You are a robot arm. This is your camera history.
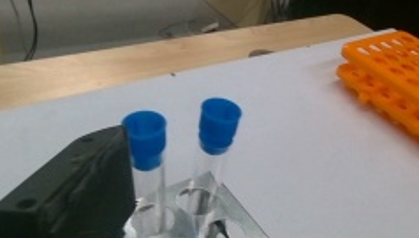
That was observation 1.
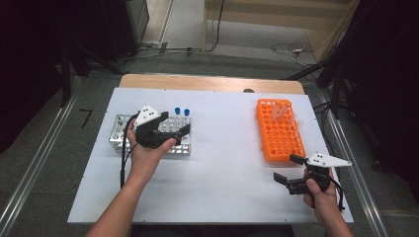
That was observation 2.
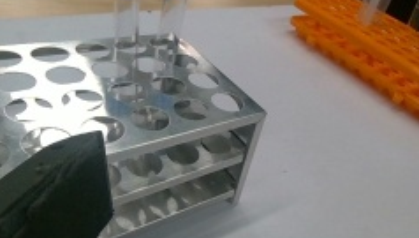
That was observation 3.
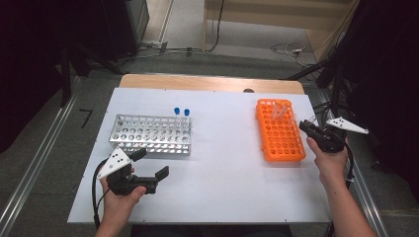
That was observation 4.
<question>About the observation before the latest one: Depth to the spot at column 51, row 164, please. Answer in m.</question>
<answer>0.075 m</answer>
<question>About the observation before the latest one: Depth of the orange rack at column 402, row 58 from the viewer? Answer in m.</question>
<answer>0.393 m</answer>
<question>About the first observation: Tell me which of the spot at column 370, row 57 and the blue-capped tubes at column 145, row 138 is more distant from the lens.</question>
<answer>the spot at column 370, row 57</answer>
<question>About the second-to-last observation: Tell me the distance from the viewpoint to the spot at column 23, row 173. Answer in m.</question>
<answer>0.072 m</answer>
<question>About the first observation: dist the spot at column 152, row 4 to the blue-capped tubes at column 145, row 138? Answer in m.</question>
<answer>2.206 m</answer>
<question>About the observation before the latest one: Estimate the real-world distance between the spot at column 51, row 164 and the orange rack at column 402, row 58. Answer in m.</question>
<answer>0.404 m</answer>
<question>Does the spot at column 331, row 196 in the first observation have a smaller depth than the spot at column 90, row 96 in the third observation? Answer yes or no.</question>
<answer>no</answer>
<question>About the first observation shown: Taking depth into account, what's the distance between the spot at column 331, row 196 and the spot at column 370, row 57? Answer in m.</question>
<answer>0.178 m</answer>
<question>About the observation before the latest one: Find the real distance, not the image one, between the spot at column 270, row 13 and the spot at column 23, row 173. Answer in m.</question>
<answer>0.528 m</answer>
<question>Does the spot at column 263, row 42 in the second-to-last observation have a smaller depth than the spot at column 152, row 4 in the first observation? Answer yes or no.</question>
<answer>yes</answer>
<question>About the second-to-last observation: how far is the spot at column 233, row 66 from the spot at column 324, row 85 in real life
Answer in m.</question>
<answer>0.103 m</answer>
